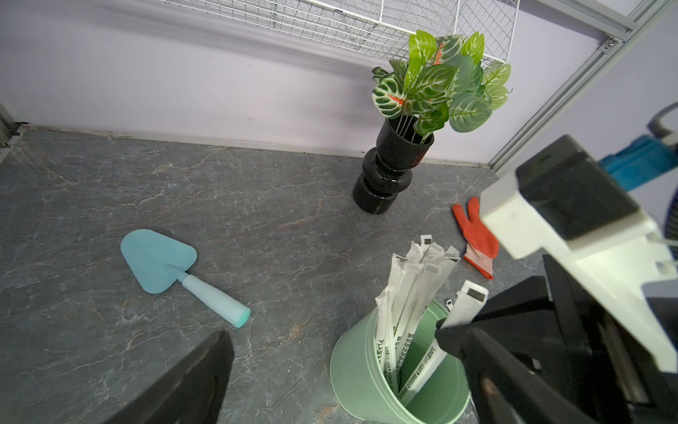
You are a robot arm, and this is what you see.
Point (245,178): less than 70 cm from camera?
A. No
B. Yes
B
What depth does the camera see point (73,202) at?
A. 51.2 cm
B. 17.2 cm
C. 24.8 cm
D. 35.6 cm
D
How much distance lies between point (489,410) and point (574,41), point to point?
A. 47.5 cm
B. 28.5 cm
C. 79.2 cm
C
Let me know the depth of point (340,149).
A. 97.8 cm
B. 40.0 cm
C. 62.5 cm
D. 153.0 cm
C
